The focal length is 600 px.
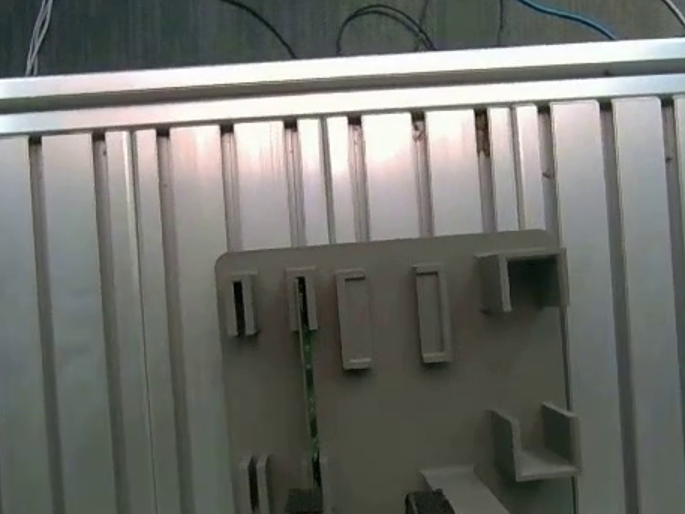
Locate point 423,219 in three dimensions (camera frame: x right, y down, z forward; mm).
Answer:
(50, -23, 376)

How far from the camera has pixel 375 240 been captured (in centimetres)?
36.4

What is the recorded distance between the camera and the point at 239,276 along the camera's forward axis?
33.8 cm

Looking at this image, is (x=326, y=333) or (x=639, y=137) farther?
(x=639, y=137)

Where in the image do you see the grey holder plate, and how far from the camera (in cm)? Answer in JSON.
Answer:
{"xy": [450, 415], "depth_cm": 36.0}

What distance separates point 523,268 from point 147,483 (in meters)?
0.266

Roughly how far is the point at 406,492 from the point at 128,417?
0.581 feet

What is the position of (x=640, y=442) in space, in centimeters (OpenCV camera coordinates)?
(18.7, 11.7, 36.9)

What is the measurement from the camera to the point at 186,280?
366mm

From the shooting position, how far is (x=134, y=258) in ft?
1.202

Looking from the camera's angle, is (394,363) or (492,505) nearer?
(492,505)

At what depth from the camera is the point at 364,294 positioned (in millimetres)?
353

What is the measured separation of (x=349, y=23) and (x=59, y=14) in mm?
596

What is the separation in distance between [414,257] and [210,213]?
5.06 inches

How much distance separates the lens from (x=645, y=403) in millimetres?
372

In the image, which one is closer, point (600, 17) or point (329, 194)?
point (329, 194)

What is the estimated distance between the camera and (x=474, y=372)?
36.2 centimetres

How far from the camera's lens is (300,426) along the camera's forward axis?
0.356 m
